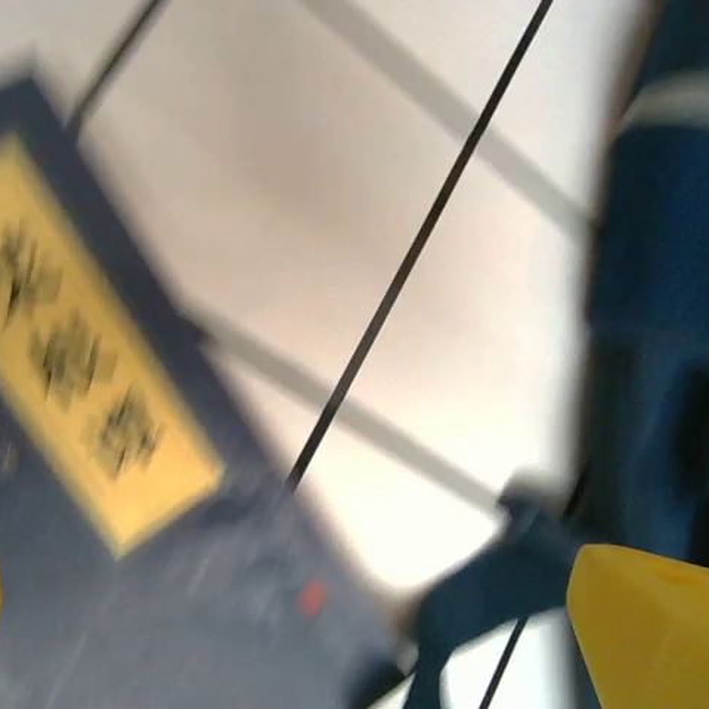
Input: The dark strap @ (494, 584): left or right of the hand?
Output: right
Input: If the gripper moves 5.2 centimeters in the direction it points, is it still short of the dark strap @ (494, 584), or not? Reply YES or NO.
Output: YES.
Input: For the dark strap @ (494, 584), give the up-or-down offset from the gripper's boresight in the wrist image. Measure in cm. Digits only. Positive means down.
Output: 7.7
